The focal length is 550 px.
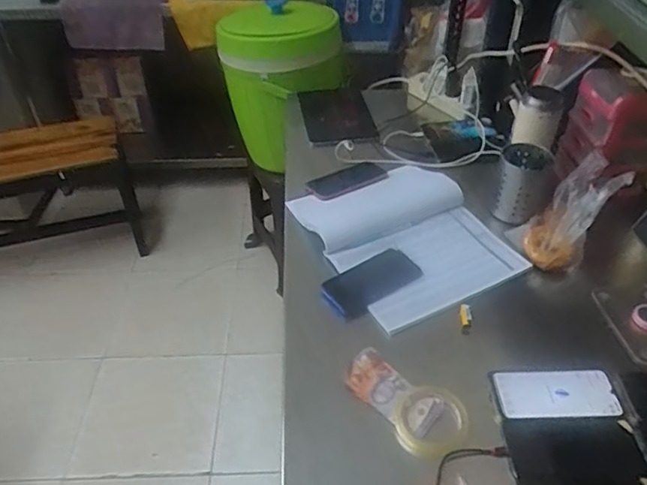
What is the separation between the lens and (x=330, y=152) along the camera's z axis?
47.58 inches

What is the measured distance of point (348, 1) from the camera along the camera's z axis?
6.279 ft

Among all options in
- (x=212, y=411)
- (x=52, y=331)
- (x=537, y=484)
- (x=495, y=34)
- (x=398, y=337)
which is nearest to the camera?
(x=537, y=484)

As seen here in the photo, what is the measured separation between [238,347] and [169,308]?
0.28m

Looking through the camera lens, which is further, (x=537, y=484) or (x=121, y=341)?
(x=121, y=341)

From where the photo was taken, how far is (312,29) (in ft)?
4.52

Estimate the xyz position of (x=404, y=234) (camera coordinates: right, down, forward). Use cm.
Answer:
(14.8, -1.4, 100.5)

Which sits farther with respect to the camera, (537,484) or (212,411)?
(212,411)

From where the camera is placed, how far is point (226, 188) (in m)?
2.02

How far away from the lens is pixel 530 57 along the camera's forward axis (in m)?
1.15

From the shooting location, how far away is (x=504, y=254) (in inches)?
38.23

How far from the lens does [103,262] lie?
1.84 meters

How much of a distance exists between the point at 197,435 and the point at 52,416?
0.42 m

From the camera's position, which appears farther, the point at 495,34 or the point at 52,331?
the point at 52,331

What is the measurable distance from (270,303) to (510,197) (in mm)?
1045

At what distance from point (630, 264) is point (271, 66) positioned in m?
0.91

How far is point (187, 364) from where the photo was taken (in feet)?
5.37

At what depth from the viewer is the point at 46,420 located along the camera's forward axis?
1527mm

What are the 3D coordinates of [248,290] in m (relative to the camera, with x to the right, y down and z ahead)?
(-0.254, 0.165, 1.885)

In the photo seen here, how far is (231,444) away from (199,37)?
1.16 meters

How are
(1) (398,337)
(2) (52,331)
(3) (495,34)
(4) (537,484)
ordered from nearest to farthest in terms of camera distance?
1. (4) (537,484)
2. (1) (398,337)
3. (3) (495,34)
4. (2) (52,331)

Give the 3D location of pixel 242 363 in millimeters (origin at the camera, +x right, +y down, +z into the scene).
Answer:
(-243, 361, 1653)

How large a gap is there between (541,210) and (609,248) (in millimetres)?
201
